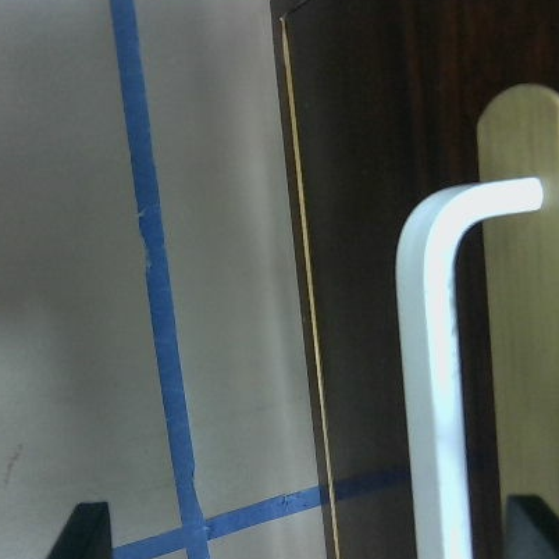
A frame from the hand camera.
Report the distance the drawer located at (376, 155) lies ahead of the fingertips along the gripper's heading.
0.067 m
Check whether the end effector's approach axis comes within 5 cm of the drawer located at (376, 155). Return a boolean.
False
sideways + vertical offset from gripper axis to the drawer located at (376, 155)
Right: 0.028 m; up: 0.093 m
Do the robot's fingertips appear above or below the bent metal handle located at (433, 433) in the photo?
Below
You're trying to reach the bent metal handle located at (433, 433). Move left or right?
Right
